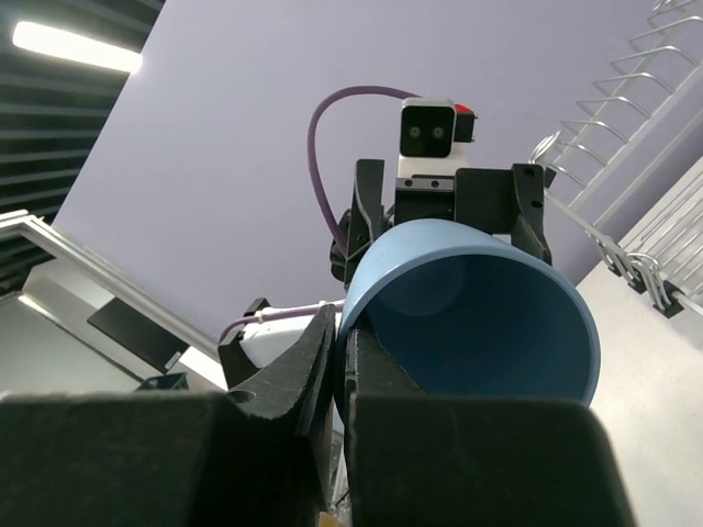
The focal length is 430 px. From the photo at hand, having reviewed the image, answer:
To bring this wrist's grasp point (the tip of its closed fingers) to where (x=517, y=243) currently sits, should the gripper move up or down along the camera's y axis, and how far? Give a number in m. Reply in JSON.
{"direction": "up", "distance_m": 0.030}

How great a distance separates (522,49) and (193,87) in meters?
0.562

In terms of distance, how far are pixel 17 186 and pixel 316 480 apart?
3357 mm

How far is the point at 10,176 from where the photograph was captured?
253.2 centimetres

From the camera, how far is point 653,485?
0.425m

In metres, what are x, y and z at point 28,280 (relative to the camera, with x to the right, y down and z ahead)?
(-2.469, 0.142, 3.173)

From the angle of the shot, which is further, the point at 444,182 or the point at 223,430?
the point at 444,182

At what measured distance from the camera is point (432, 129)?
0.331 meters

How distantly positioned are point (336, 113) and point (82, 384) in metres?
3.205

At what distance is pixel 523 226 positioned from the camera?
0.265 m

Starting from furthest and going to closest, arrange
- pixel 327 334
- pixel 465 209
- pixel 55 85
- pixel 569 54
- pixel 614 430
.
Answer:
pixel 55 85 → pixel 569 54 → pixel 614 430 → pixel 465 209 → pixel 327 334

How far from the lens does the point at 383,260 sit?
0.142 m

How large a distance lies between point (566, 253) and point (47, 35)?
7.966ft

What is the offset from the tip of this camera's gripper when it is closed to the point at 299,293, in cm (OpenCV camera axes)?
(-11.4, 4.5, 69.8)

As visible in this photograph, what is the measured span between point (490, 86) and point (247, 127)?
0.424 m

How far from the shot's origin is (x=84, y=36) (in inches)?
85.13

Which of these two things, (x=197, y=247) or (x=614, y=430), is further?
(x=197, y=247)

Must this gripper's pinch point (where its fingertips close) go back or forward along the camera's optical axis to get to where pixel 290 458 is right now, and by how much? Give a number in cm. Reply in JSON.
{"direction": "back", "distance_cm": 9.5}

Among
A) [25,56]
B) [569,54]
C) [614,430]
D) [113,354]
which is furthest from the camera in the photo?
[113,354]

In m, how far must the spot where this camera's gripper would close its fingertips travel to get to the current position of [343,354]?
0.052

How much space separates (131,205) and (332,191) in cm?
39.9

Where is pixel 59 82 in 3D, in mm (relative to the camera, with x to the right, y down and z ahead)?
(-1653, -984, 2350)

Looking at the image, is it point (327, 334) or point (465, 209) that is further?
point (465, 209)

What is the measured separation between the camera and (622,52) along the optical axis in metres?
0.676

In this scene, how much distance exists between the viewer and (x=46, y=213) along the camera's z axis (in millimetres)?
3008

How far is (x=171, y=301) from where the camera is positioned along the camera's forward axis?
887 mm

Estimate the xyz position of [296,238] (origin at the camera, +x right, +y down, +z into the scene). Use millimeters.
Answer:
(-121, -43, 818)
